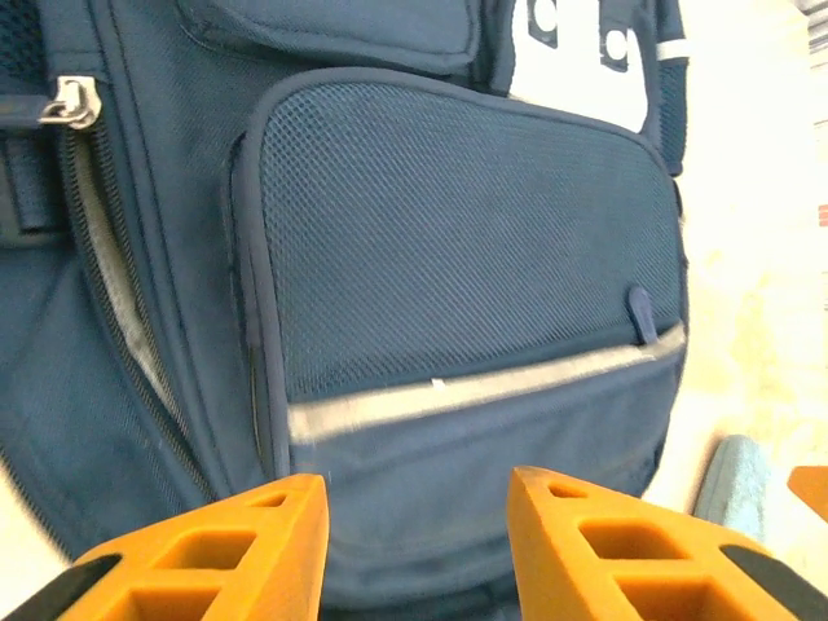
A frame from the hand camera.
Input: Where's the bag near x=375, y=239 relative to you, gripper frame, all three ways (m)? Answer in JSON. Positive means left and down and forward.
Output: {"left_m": 0.011, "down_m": -0.025, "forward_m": 0.071}
